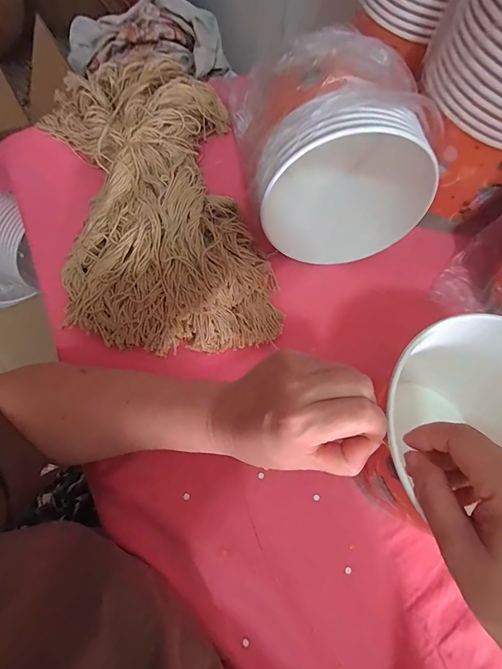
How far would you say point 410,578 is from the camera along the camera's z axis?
0.305m

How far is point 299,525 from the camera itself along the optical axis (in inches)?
12.44

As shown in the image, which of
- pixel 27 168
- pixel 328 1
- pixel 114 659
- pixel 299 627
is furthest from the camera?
pixel 328 1

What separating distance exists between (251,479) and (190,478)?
0.184 ft

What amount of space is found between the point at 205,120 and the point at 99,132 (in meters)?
0.134

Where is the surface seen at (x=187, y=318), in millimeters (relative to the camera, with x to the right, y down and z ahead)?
(-64, -16, 356)

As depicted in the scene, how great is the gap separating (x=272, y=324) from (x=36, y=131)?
1.294ft

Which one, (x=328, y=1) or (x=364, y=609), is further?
(x=328, y=1)

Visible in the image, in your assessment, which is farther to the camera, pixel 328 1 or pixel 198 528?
pixel 328 1

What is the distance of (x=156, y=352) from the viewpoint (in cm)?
35.7

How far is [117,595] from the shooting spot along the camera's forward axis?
210 mm

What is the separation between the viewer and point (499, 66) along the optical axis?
0.944ft

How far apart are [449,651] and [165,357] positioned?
0.351m

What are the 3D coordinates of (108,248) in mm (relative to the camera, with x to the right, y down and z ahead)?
(-147, -89, 362)

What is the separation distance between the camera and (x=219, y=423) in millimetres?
239

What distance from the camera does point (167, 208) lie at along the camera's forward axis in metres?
0.355

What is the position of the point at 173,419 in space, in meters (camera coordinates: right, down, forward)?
(-0.056, 0.061, 0.253)

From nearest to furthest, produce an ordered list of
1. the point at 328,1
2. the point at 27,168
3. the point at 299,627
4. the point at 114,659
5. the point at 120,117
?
1. the point at 114,659
2. the point at 299,627
3. the point at 120,117
4. the point at 27,168
5. the point at 328,1

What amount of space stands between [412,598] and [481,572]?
187mm

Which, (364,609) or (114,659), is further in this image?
(364,609)

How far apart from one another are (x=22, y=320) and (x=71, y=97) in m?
0.466

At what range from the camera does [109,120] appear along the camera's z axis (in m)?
0.412

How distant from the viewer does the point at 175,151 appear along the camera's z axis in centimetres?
38.0
